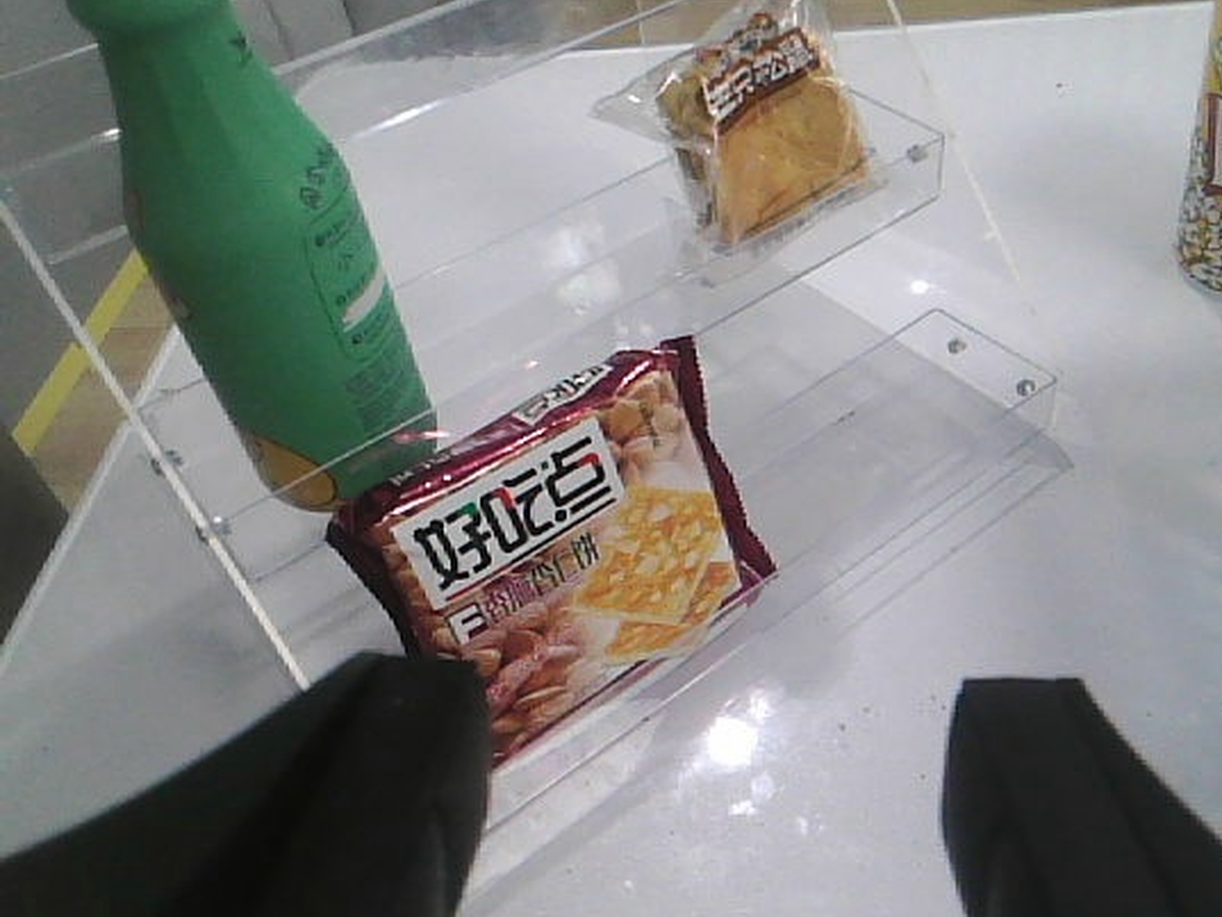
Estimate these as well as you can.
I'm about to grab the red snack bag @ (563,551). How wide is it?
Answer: About 5.3 inches.
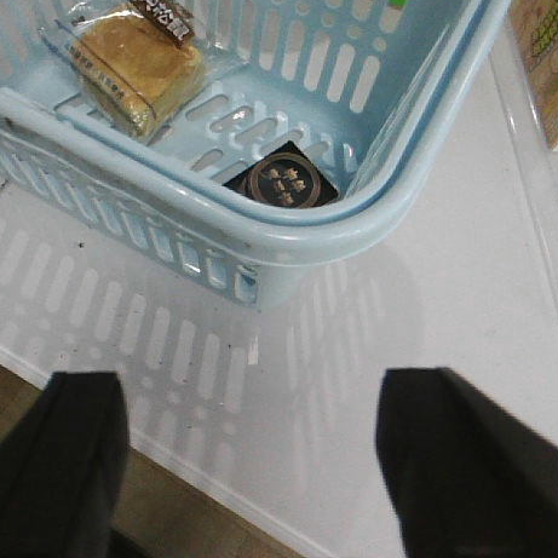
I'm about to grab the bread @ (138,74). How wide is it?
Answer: About 3.3 inches.
